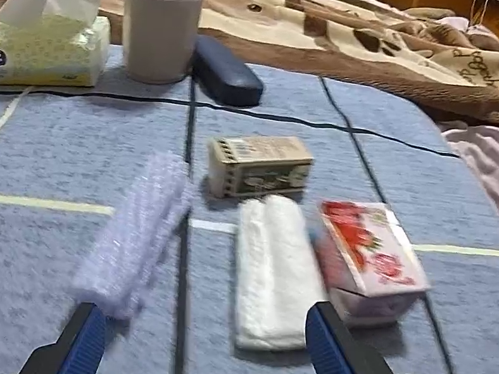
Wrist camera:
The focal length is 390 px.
- Which is nearest the camera out of the tissue pack at pixel (56,50) and the white cloth at pixel (277,267)?
- the white cloth
- Determine whether the white cloth at pixel (277,267) is narrower than 0.1 m.
- yes
